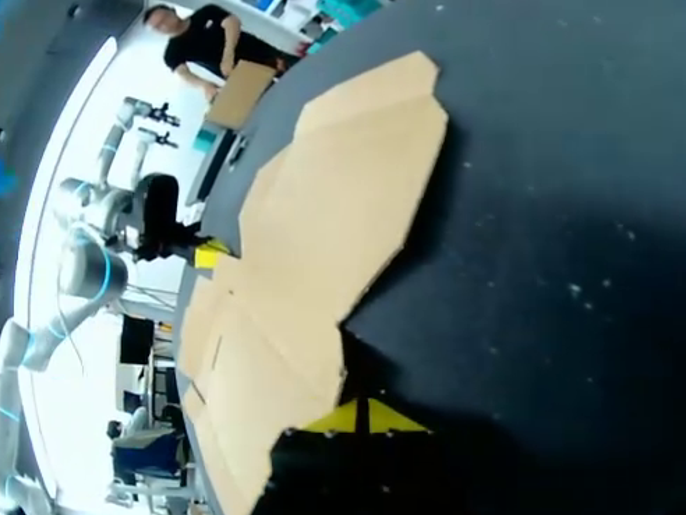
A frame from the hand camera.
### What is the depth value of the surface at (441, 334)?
98 mm

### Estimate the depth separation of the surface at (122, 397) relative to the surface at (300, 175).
2098 mm

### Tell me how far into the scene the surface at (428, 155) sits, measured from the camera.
118 mm

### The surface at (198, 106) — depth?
2605 mm

